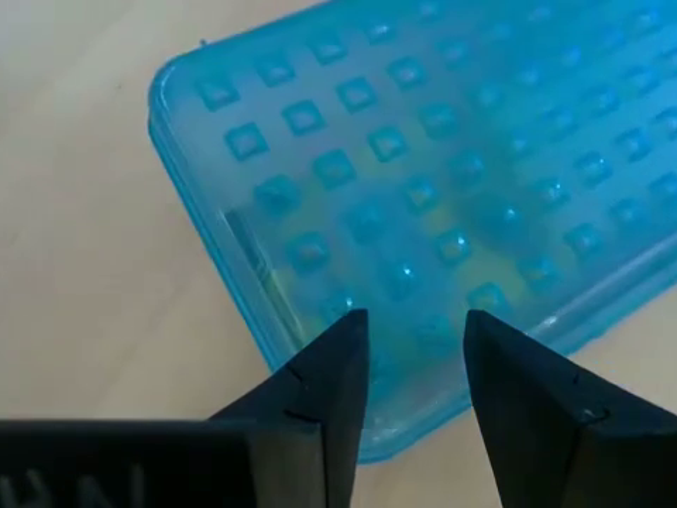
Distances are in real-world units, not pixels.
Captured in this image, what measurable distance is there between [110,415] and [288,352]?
0.085 meters

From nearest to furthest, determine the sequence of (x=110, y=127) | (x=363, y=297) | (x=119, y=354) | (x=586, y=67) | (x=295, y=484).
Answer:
(x=295, y=484), (x=363, y=297), (x=586, y=67), (x=119, y=354), (x=110, y=127)

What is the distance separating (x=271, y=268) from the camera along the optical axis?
11.9 cm

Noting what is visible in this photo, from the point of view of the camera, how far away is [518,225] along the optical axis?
4.99 inches

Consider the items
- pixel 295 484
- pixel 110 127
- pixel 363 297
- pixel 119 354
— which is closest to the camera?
pixel 295 484

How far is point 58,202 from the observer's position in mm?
180

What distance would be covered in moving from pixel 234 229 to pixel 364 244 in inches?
1.36

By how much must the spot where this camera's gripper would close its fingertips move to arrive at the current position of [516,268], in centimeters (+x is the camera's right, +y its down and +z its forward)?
(3.1, -1.6, 1.5)

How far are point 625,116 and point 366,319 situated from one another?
10.8 centimetres

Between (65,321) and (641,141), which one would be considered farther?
(65,321)

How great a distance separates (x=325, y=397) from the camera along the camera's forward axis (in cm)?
6.6

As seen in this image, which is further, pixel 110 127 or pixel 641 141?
pixel 110 127

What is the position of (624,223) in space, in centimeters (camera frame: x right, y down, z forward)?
(8.4, -0.9, 12.8)

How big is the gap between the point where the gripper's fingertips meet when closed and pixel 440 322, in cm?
1.3

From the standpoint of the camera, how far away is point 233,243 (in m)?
0.122

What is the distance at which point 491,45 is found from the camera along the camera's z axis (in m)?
0.139

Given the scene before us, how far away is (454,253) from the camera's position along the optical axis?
12.4cm

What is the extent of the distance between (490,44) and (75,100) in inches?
6.36

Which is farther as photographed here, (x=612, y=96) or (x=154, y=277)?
(x=154, y=277)

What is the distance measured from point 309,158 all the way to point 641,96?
0.108m

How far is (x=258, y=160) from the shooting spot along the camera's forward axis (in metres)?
0.127

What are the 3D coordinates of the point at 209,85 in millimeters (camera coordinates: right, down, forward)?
(-36, -47, 130)

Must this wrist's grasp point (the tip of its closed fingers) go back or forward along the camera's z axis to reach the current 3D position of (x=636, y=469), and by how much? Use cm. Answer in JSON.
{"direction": "back", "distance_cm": 6.4}

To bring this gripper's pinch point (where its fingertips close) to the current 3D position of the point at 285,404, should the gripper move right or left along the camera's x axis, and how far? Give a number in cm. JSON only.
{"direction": "left", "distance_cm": 2.6}

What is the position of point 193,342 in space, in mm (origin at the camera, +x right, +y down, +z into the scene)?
(-52, 32, 170)

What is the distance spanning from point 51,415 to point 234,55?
0.133 m

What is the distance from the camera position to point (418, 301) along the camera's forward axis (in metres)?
0.119
